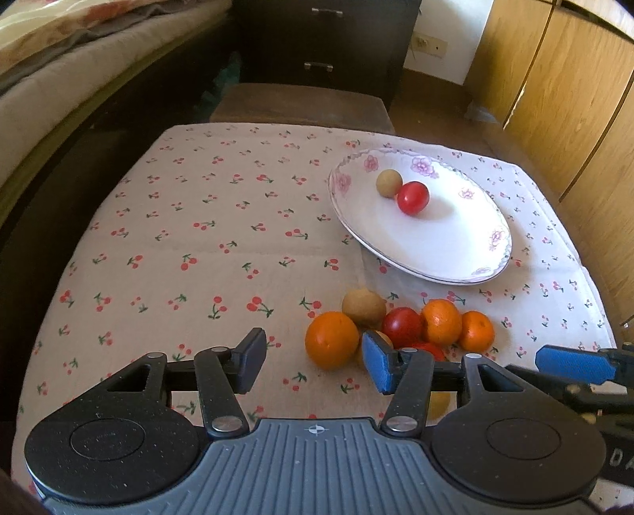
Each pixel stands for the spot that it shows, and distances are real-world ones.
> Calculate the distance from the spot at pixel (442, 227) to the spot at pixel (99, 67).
16.6 inches
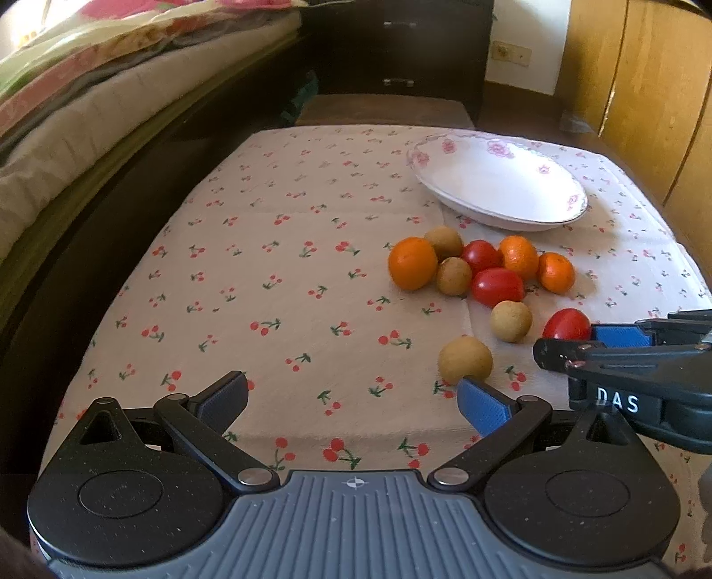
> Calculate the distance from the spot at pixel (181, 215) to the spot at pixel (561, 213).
14.4 inches
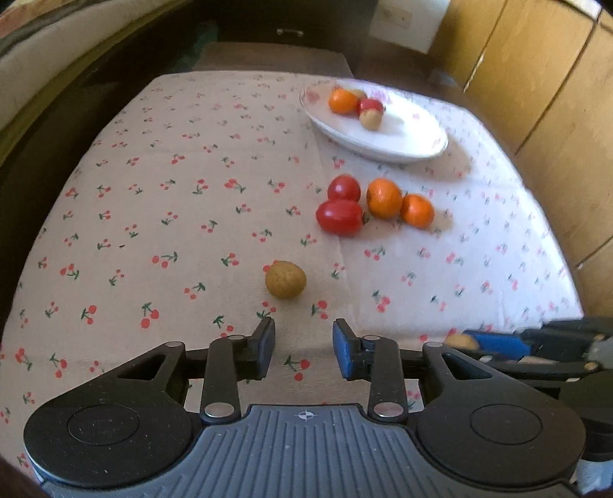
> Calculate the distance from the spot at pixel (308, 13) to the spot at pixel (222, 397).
42.6 inches
